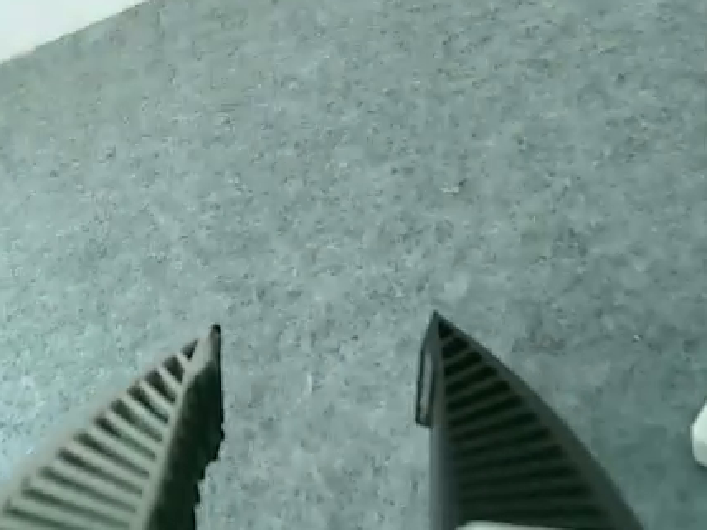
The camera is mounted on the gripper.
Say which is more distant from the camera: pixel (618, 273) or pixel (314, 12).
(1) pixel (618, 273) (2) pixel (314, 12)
(2)
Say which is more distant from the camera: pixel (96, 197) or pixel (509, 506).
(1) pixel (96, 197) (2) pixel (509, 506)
(1)
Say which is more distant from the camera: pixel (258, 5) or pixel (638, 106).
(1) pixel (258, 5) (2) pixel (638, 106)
(1)
